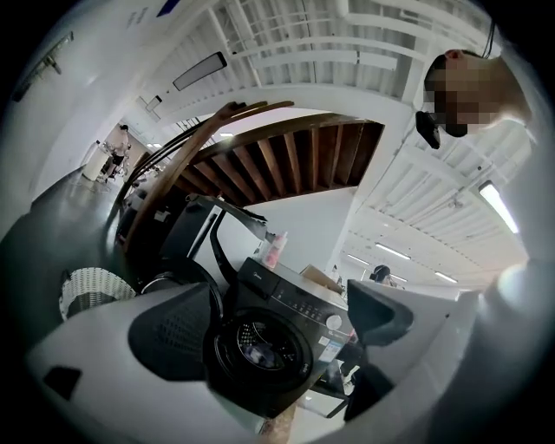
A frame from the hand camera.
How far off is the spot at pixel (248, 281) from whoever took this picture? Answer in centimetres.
Around 58.4 centimetres.

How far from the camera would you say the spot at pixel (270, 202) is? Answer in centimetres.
Close to 228.1 centimetres.

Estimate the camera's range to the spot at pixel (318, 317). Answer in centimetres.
46.0 centimetres, roughly.

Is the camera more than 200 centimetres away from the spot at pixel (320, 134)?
no

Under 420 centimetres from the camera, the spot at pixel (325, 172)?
yes

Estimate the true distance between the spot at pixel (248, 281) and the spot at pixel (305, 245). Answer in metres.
About 1.468 metres, straight-line.

